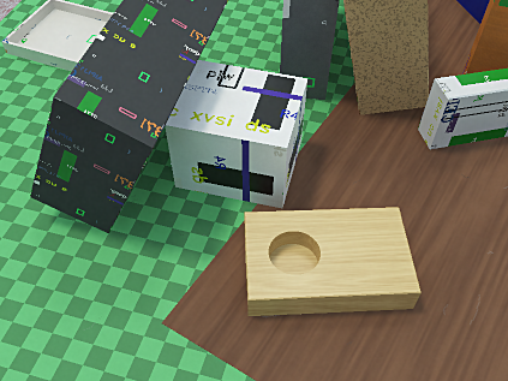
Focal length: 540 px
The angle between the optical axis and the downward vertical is 40 deg.
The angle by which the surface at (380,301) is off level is 90 deg.
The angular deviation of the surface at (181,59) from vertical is 64 deg.
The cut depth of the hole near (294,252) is 0.5 in.
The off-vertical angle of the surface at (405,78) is 0 deg.
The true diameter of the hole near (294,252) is 1.0 in.
